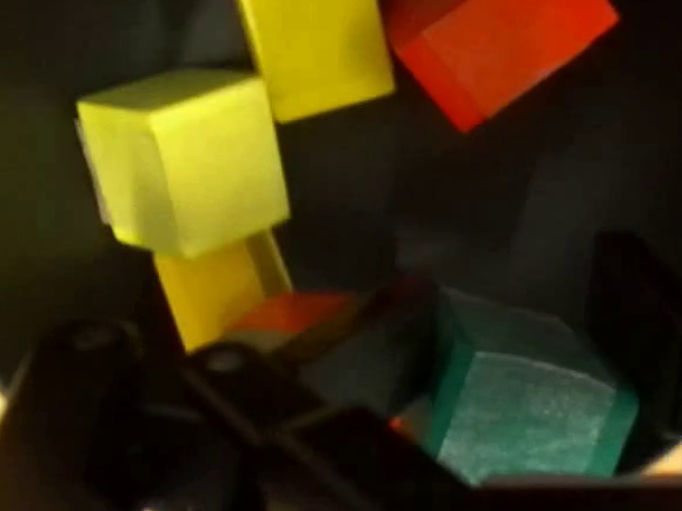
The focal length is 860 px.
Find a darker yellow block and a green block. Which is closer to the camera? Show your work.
Darker yellow block: pixel (315, 27), depth ≈ 18.9 cm
Green block: pixel (532, 417), depth ≈ 15.0 cm
Comparison: 15.0 < 18.9
Answer: green block
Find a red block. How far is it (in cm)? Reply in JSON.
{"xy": [504, 20], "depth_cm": 18.4}
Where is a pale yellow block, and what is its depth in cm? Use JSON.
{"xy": [222, 167], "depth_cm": 18.1}
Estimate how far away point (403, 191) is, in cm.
22.6
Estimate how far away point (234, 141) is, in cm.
18.2
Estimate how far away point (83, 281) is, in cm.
18.9
